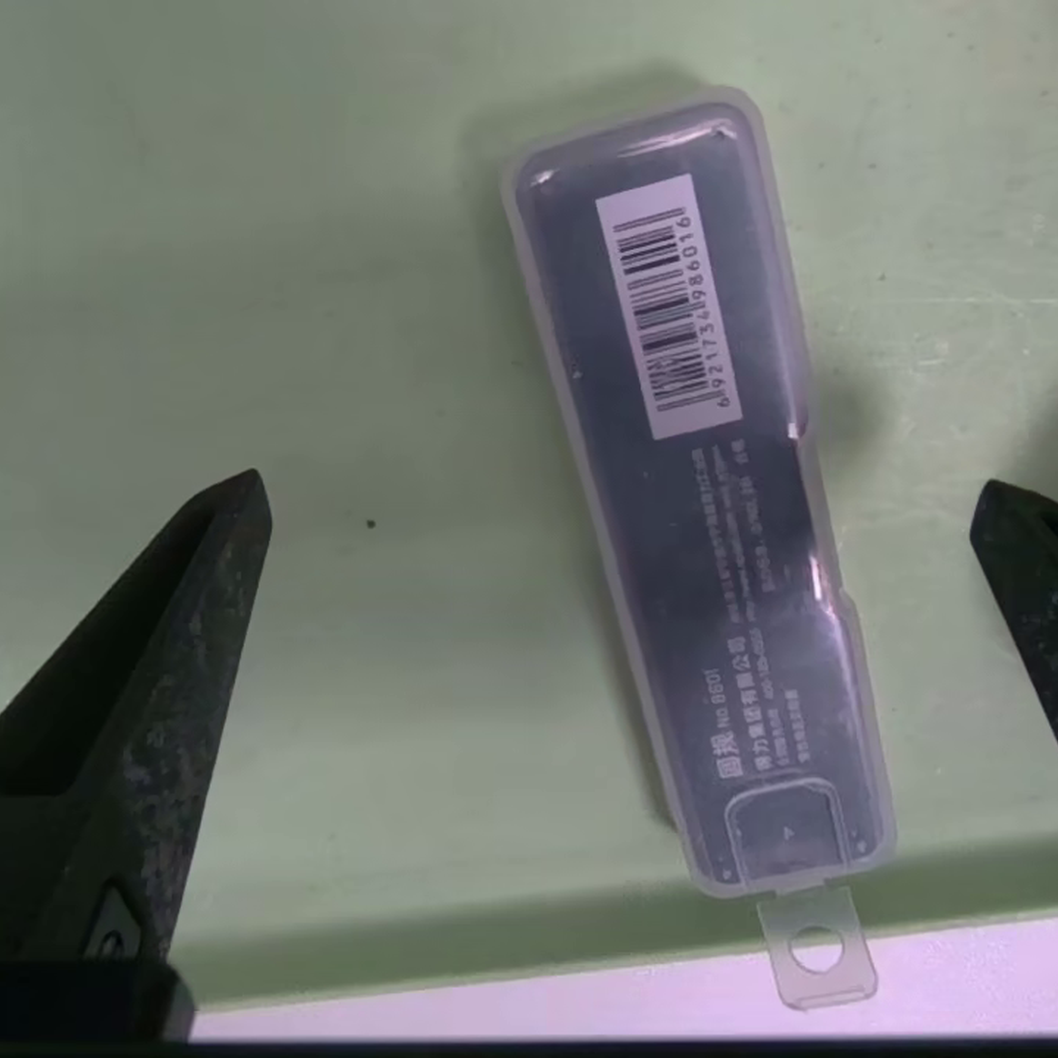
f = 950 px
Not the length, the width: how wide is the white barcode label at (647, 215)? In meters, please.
Something like 0.013 m.
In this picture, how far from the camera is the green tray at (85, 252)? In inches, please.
Looks like 5.7 in.
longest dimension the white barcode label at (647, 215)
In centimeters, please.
Probably 3.4 cm.
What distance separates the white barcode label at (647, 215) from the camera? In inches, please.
5.0 in or so.
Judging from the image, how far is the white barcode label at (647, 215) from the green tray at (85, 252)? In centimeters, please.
~8.6 cm
